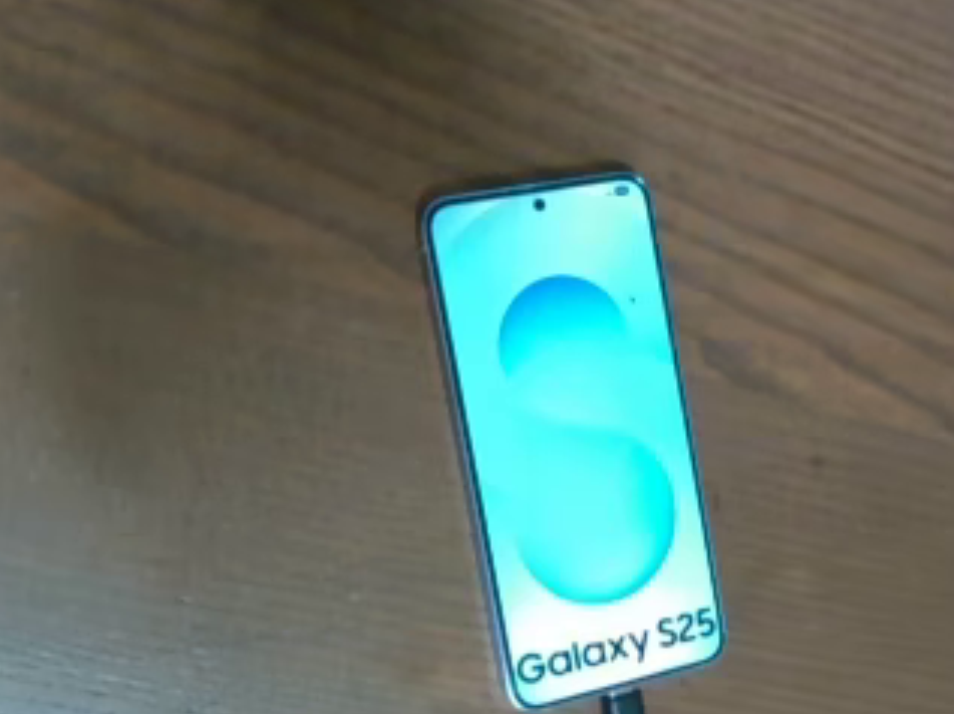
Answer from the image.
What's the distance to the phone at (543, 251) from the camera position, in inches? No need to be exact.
11 in
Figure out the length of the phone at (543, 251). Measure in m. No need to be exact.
0.15 m
